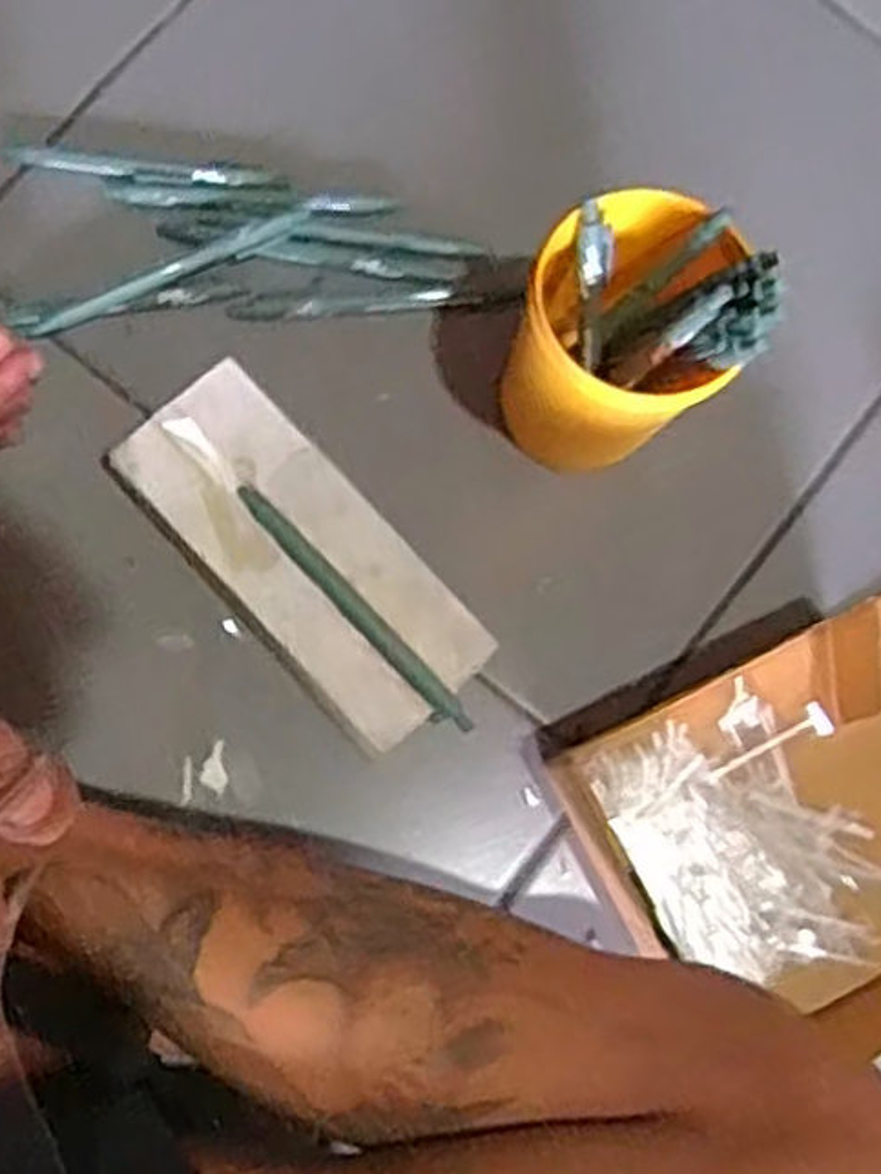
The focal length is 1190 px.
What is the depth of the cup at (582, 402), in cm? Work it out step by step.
Edges: (613, 191), (613, 464)
Physical size: about 12.2 cm
Apparent size = 464 - 191 = 273 px
Depth = focal length * physical size / apparent size = 1190 * 12.2 / 273 = 53.2 cm
